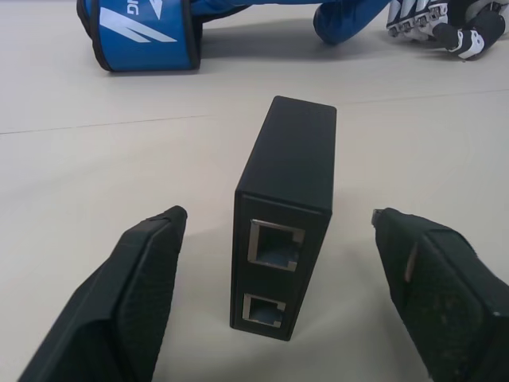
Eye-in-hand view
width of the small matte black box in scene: 2.1 centimetres
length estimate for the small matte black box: 7.8 centimetres
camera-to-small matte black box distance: 6.8 centimetres
